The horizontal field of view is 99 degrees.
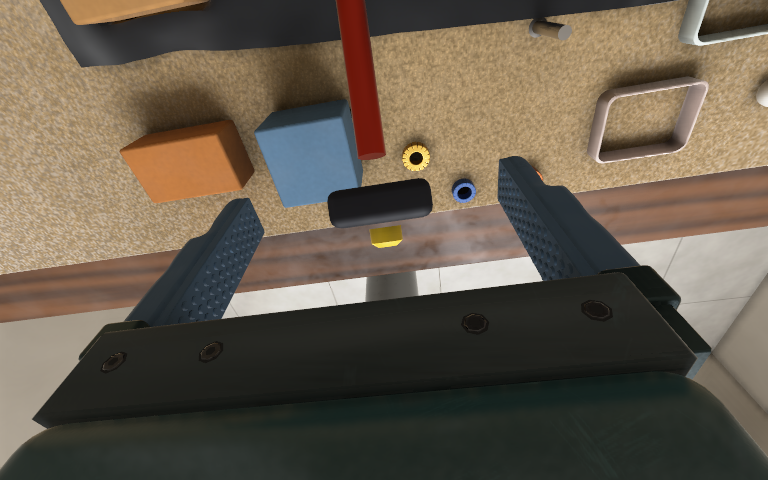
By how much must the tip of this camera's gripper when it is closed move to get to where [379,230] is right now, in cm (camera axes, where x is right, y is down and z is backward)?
(0.2, 1.4, -4.7)

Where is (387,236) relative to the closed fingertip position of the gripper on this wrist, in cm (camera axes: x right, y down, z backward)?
(0.7, 1.7, -4.6)

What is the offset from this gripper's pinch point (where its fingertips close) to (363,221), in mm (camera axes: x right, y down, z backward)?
(-7, 9, -35)

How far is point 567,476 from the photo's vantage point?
0.039 meters

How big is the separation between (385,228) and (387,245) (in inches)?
0.42

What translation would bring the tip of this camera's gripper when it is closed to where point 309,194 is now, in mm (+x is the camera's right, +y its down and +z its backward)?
(-68, -25, -174)

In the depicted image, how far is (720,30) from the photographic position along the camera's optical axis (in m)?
0.296

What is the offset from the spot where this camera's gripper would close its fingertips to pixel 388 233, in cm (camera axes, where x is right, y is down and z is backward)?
(0.8, 1.5, -4.6)

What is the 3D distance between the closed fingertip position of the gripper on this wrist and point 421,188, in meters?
0.040

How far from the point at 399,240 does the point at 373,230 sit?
0.017 m

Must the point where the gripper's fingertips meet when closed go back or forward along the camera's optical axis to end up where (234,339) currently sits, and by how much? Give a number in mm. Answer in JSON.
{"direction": "back", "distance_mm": 86}

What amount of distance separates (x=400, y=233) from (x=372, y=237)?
0.057 ft

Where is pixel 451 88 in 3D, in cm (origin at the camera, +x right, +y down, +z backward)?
(6.6, -14.8, -32.4)

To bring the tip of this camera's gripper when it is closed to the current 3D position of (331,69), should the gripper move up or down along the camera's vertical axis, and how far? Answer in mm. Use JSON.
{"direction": "up", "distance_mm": 142}

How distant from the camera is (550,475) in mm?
39

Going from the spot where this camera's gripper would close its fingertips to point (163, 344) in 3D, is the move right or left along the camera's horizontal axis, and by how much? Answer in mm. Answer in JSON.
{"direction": "left", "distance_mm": 40}

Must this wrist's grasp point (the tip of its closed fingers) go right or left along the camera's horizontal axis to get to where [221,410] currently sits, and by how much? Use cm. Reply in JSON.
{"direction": "left", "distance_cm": 2.3}

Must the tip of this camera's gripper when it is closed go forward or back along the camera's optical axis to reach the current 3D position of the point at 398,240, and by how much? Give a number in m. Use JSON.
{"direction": "forward", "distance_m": 0.049}

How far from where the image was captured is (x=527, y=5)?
28.2 centimetres

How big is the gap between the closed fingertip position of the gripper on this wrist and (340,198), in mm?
40
